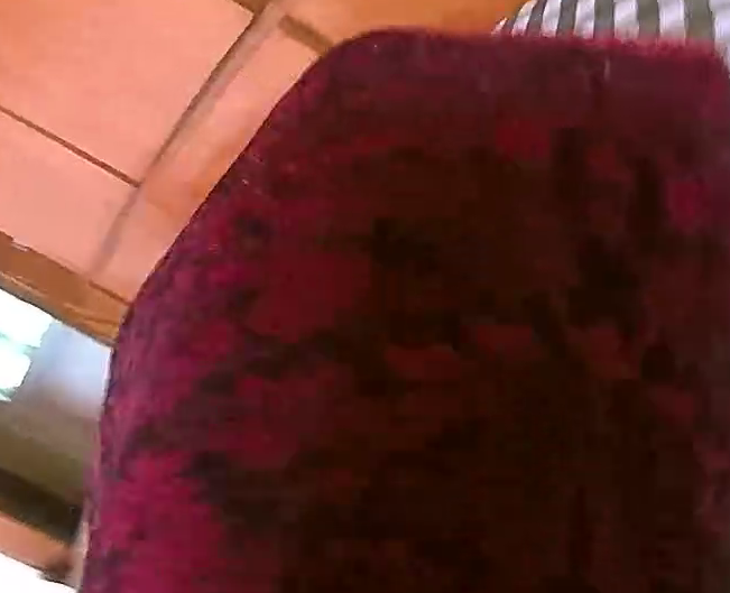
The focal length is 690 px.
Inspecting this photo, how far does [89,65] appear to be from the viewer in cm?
72.2

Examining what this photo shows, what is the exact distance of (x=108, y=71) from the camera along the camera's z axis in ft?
2.370

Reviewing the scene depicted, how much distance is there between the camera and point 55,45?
0.702m

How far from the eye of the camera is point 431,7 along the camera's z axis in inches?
22.87

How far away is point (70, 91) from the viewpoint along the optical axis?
763mm
